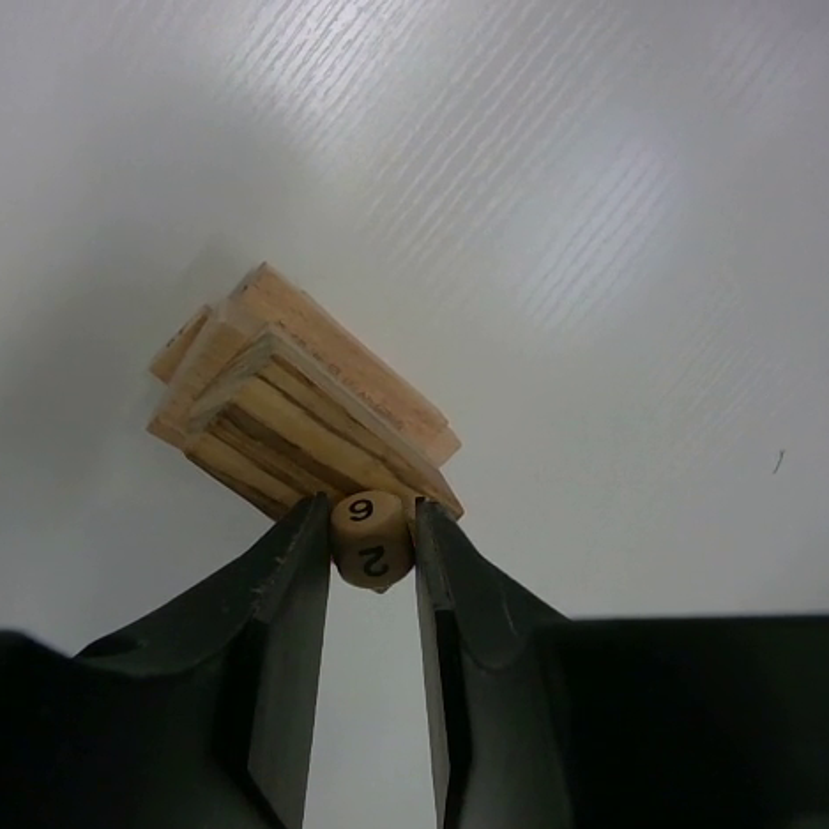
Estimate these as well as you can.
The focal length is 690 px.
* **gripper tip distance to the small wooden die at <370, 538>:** 0.009 m
